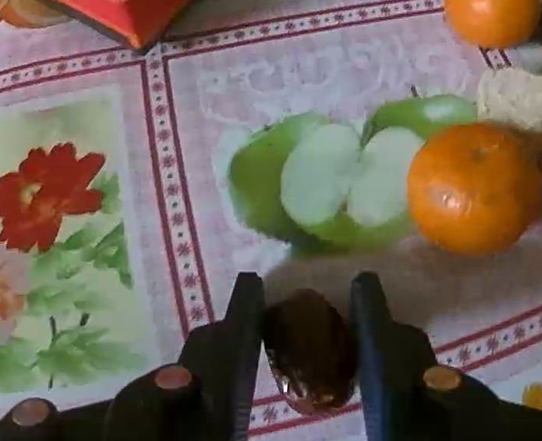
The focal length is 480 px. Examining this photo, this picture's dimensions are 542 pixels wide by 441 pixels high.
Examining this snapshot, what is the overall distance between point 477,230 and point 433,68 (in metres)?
0.07

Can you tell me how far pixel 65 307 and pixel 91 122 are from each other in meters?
0.06

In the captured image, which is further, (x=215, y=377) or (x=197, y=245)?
(x=197, y=245)

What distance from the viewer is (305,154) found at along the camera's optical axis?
142mm

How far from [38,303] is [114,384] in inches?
1.28

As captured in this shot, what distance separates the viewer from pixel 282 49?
0.15 m

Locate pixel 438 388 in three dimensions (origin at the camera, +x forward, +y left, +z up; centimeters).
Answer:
(7.3, -2.7, -2.9)

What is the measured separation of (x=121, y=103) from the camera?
0.479 feet

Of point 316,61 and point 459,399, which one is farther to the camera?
point 316,61

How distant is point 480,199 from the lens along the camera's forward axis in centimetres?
10.8

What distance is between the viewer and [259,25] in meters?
0.16

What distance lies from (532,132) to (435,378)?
0.08m

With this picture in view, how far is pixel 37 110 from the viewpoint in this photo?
0.474 ft

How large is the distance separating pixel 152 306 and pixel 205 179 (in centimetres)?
4.0

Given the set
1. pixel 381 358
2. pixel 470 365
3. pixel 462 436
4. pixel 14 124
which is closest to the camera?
pixel 462 436

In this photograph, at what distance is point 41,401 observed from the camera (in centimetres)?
7.0

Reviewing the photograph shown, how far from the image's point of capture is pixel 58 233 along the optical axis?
132 millimetres

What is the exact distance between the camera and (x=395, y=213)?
0.14 m

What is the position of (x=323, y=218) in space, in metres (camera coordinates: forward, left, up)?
(0.136, -0.015, 0.000)

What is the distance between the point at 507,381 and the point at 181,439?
94 mm

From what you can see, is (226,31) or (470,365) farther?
(226,31)

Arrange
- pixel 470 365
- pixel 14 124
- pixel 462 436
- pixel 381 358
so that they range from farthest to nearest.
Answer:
1. pixel 14 124
2. pixel 470 365
3. pixel 381 358
4. pixel 462 436

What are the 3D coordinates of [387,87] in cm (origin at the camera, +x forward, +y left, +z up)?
(14.9, -3.8, 4.4)
